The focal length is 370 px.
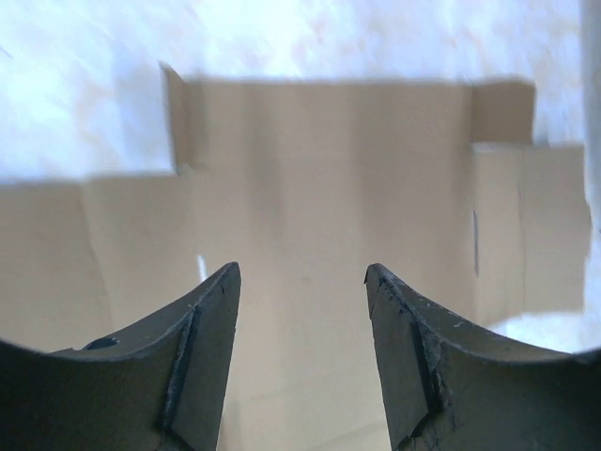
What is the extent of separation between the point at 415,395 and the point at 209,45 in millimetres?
247

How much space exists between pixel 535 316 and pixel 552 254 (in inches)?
2.77

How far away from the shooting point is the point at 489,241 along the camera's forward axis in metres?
0.361

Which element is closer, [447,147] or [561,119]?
[447,147]

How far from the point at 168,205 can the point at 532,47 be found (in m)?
0.373

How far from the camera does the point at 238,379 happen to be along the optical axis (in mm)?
278

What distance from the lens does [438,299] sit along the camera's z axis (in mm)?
343

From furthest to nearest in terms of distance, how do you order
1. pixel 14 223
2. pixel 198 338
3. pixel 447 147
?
pixel 447 147 → pixel 14 223 → pixel 198 338

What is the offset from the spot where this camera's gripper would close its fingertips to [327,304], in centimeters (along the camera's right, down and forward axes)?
(1.7, 4.5, 15.1)

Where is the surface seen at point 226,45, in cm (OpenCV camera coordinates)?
(-5.4, -12.5, 25.2)

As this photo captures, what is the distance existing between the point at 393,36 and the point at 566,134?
232 mm

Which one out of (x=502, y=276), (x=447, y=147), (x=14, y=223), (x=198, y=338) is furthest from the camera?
(x=502, y=276)

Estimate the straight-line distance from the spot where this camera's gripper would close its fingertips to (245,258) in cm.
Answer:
13.1

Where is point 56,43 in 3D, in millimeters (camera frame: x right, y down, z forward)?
(-148, -109, 217)

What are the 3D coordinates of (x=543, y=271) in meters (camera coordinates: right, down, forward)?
(0.259, 0.049, 0.395)

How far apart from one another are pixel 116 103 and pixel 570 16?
43.8 centimetres

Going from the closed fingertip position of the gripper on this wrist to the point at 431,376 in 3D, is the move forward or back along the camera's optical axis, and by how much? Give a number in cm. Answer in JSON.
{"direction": "back", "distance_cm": 7.4}

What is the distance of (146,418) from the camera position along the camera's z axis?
64 millimetres

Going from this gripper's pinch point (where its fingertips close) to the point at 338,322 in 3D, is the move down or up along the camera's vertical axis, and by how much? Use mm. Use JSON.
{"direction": "down", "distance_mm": 61}

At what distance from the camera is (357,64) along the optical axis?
0.290m

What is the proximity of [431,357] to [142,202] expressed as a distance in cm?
21.9

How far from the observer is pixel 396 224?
318mm

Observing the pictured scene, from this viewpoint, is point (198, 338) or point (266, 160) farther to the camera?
point (266, 160)

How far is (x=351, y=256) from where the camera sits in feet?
0.999

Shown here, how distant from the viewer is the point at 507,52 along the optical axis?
346 mm

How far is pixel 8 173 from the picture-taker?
0.703 ft

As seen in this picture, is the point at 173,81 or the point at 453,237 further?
the point at 453,237
